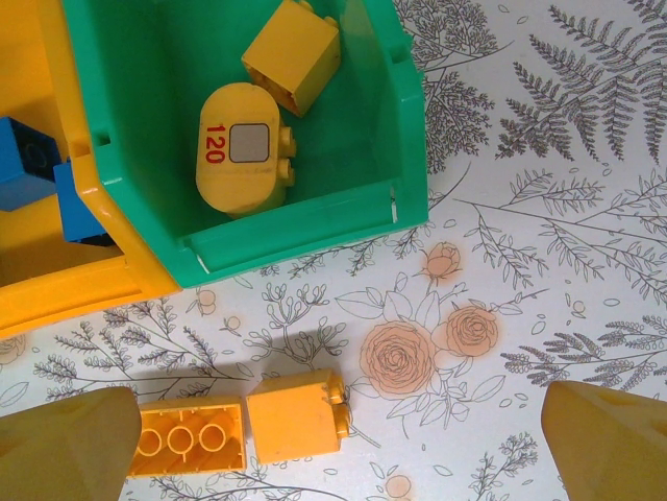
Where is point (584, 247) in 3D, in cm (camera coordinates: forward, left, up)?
(21.1, -13.0, 0.1)

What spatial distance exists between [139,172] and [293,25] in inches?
4.06

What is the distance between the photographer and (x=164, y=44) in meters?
0.228

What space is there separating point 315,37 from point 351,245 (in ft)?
0.343

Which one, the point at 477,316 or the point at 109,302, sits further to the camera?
the point at 477,316

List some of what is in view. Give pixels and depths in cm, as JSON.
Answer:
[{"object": "orange bin", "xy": [63, 287], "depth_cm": 18.4}]

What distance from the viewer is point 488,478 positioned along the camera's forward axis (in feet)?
0.676

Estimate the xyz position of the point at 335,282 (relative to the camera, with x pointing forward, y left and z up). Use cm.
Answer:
(21.9, 0.1, -1.7)

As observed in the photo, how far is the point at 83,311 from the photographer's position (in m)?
0.192

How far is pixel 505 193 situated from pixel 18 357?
0.286m

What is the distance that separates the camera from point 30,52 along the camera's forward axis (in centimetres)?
23.6

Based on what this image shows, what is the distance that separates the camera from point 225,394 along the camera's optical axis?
219mm

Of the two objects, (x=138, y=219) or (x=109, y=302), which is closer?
(x=138, y=219)

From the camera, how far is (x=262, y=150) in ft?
0.624

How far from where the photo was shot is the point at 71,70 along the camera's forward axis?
6.02 inches

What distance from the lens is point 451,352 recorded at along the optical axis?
8.36 inches

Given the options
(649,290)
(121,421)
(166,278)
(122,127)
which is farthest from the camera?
(649,290)

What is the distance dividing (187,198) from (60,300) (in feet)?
0.244
